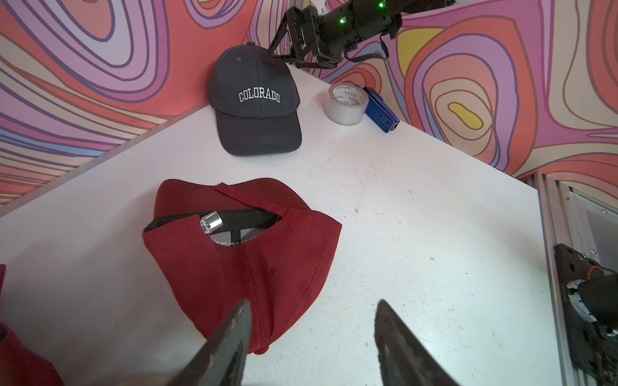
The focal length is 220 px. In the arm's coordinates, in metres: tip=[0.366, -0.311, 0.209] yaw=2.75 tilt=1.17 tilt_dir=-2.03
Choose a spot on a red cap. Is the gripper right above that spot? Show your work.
Red cap: pixel (273, 271)
Where the gripper would land: (282, 355)
Error right in the image ≈ -0.019 m
Error up in the image ≈ 0.068 m
Image right, in the arm's axes = (cos(yaw), sin(yaw)) = (cos(2.75), sin(2.75)) = (-0.924, 0.382)
Image up, in the arm's axes = (-sin(yaw), cos(yaw)) = (-0.382, -0.924)
Move = error right × image right + error up × image up = -0.019 × (-0.924, 0.382) + 0.068 × (-0.382, -0.924) = (-0.008, -0.070) m
Goal = tip + move = (0.366, -0.311) + (-0.008, -0.070) = (0.358, -0.381) m
Length of the move = √((-0.008)² + (-0.070)²) = 0.070 m
Lined up (within 0.02 m)? 0.070 ≥ 0.02, so no
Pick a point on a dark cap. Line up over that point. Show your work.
Dark cap: pixel (254, 99)
Where the gripper would land: (282, 355)
Error right in the image ≈ -0.088 m
Error up in the image ≈ 0.363 m
Image right, in the arm's axes = (cos(yaw), sin(yaw)) = (cos(2.75), sin(2.75)) = (-0.924, 0.382)
Image up, in the arm's axes = (-sin(yaw), cos(yaw)) = (-0.382, -0.924)
Move = error right × image right + error up × image up = -0.088 × (-0.924, 0.382) + 0.363 × (-0.382, -0.924) = (-0.057, -0.369) m
Goal = tip + move = (0.366, -0.311) + (-0.057, -0.369) = (0.309, -0.680) m
Length of the move = √((-0.057)² + (-0.369)²) = 0.373 m
Already lined up (within 0.02 m)? 0.373 ≥ 0.02, so no
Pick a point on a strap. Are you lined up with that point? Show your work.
Strap: pixel (248, 198)
Where the gripper would land: (282, 355)
Error right in the image ≈ -0.066 m
Error up in the image ≈ 0.166 m
Image right, in the arm's axes = (cos(yaw), sin(yaw)) = (cos(2.75), sin(2.75)) = (-0.924, 0.382)
Image up, in the arm's axes = (-sin(yaw), cos(yaw)) = (-0.382, -0.924)
Move = error right × image right + error up × image up = -0.066 × (-0.924, 0.382) + 0.166 × (-0.382, -0.924) = (-0.002, -0.179) m
Goal = tip + move = (0.366, -0.311) + (-0.002, -0.179) = (0.364, -0.490) m
Length of the move = √((-0.002)² + (-0.179)²) = 0.179 m
Lined up (within 0.02 m)? 0.179 ≥ 0.02, so no
